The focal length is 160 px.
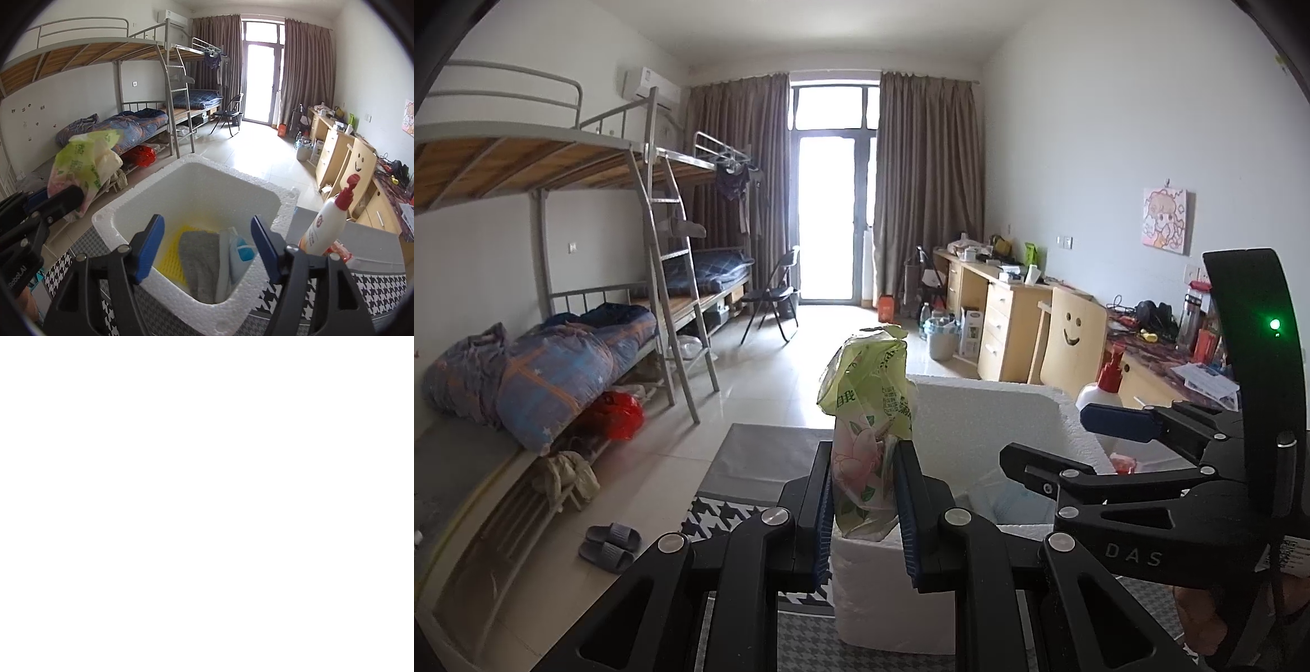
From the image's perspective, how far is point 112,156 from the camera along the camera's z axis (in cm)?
11.5

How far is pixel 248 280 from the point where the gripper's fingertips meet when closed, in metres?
0.06

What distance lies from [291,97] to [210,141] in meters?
2.02

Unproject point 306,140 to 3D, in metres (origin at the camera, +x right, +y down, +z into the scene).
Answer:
(1.532, -0.548, 2.081)

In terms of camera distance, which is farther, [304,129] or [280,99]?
[280,99]

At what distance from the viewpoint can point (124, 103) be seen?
2.04 meters

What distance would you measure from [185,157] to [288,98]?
345.0 centimetres

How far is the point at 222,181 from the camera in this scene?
0.21 meters

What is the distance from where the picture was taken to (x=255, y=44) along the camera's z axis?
8.219ft

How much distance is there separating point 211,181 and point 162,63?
1.65 metres

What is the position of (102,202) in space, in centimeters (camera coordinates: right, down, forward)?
(-105.4, 26.4, 132.4)

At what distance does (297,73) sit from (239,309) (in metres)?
3.69

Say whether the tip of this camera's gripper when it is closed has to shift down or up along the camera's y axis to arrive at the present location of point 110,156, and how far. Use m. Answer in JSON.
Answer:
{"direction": "up", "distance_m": 0.053}

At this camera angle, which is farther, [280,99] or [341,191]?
[280,99]

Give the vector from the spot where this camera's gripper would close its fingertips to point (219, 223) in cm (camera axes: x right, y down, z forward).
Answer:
(1.9, 4.0, 11.4)

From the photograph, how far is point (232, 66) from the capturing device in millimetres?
2836

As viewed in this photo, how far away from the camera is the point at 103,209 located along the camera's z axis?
0.480 ft

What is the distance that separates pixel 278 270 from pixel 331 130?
1929mm

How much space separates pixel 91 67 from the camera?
1.31 metres

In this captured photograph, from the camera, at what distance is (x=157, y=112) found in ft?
5.54

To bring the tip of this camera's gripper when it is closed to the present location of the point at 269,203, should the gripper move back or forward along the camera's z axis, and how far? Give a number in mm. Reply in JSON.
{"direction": "forward", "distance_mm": 50}

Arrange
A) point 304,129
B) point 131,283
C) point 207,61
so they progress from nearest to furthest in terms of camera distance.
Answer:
point 131,283 < point 207,61 < point 304,129

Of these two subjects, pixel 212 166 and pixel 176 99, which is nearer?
pixel 212 166

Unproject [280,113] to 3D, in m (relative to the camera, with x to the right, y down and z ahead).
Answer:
(1.572, -1.331, 2.952)

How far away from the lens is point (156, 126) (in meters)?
1.61

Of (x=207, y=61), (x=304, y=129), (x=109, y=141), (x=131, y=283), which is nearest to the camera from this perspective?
(x=131, y=283)

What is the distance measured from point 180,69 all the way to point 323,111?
213.8 centimetres
